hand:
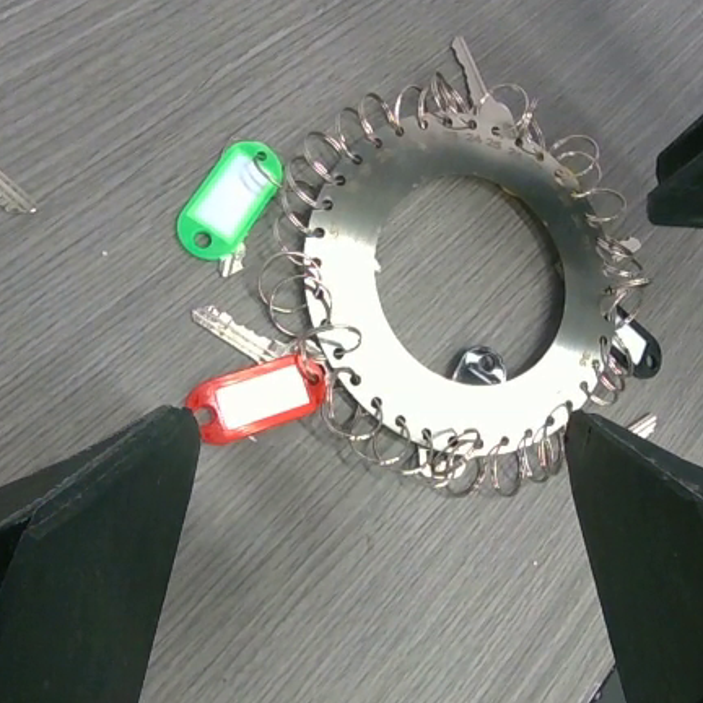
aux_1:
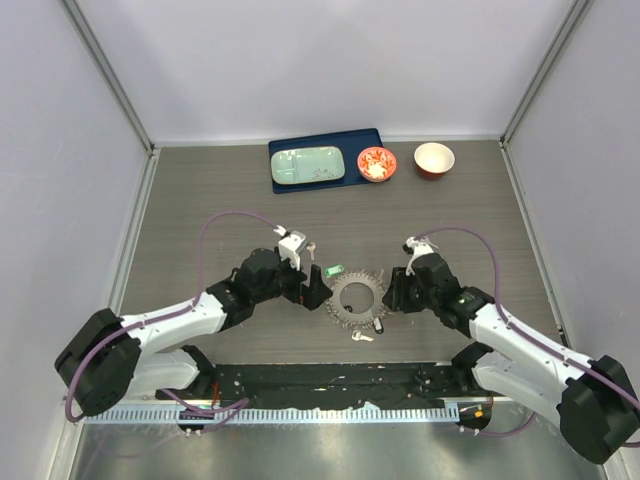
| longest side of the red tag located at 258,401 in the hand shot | 1.6 inches |
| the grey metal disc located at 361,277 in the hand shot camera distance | 9.4 inches |
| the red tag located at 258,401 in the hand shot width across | 0.9 inches |
